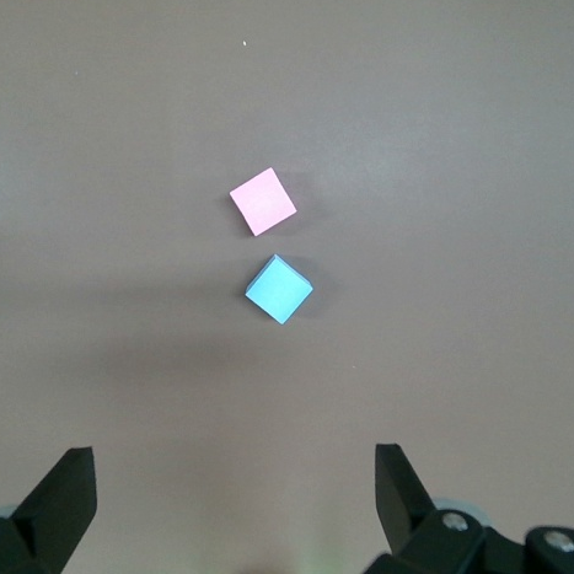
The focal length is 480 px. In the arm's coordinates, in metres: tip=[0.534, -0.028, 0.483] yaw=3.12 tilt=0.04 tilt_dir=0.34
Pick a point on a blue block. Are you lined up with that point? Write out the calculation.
Blue block: at (279, 288)
Going straight down, the gripper lands at: (269, 283)
Error right in the picture ≈ 0.013 m
Error up in the picture ≈ -0.006 m
Picture right, in the arm's axes = (cos(yaw), sin(yaw)) = (cos(3.12), sin(3.12)) = (-1.000, 0.022)
Picture up, in the arm's axes = (-sin(yaw), cos(yaw)) = (-0.022, -1.000)
Move = error right * picture right + error up * picture up = 0.013 * (-1.000, 0.022) + (-0.006) * (-0.022, -1.000) = (-0.013, 0.006) m
Target = tip + move = (0.534, -0.028) + (-0.013, 0.006) = (0.521, -0.022) m
Length of the move = sqrt((-0.013)^2 + 0.006^2) = 0.014 m
Lined up (within 0.02 m)? 0.014 < 0.02, so yes
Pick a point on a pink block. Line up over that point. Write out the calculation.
Pink block: at (262, 202)
Going straight down, the gripper lands at: (269, 283)
Error right in the picture ≈ -0.006 m
Error up in the picture ≈ 0.099 m
Picture right, in the arm's axes = (cos(yaw), sin(yaw)) = (cos(3.12), sin(3.12)) = (-1.000, 0.022)
Picture up, in the arm's axes = (-sin(yaw), cos(yaw)) = (-0.022, -1.000)
Move = error right * picture right + error up * picture up = -0.006 * (-1.000, 0.022) + 0.099 * (-0.022, -1.000) = (0.004, -0.099) m
Target = tip + move = (0.534, -0.028) + (0.004, -0.099) = (0.538, -0.127) m
Length of the move = sqrt(0.004^2 + (-0.099)^2) = 0.099 m
Already lined up (within 0.02 m)? 0.099 >= 0.02, so no
